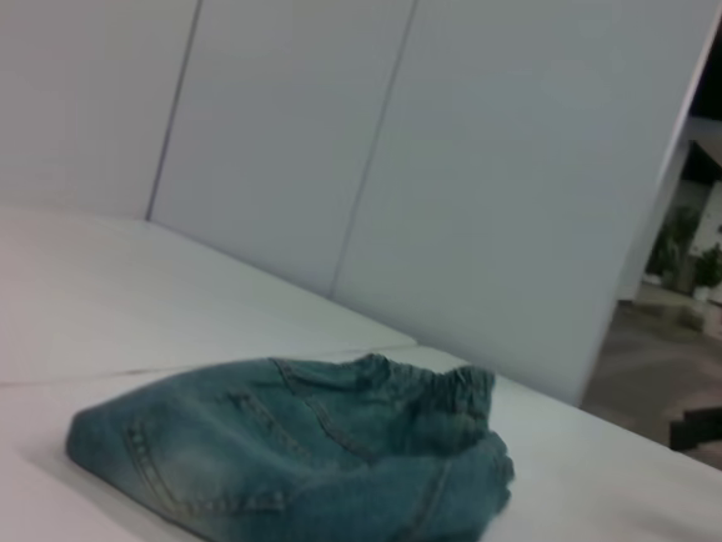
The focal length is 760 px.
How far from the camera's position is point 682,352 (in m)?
4.81

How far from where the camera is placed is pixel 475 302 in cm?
99.3

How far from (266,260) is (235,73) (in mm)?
307

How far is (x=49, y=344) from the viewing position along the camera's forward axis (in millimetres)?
613

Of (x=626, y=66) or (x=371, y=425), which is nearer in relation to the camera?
(x=371, y=425)

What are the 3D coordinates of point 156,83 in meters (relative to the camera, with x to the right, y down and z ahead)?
(-0.323, -0.298, 1.222)

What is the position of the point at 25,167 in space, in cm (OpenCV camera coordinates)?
(-48.0, -14.8, 110.6)

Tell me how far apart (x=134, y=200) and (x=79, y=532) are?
97.8 cm

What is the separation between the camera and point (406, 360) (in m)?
0.89

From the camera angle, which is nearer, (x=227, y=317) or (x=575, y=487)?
(x=575, y=487)

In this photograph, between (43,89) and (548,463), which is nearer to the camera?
(548,463)

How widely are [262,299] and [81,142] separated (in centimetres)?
41.3

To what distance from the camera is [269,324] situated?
86.8 cm

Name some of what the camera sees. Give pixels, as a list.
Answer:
- shorts (297, 462)

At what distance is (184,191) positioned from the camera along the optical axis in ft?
4.23

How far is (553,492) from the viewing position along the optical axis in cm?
59.3

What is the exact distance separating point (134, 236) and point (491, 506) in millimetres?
842

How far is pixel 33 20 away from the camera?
1025mm
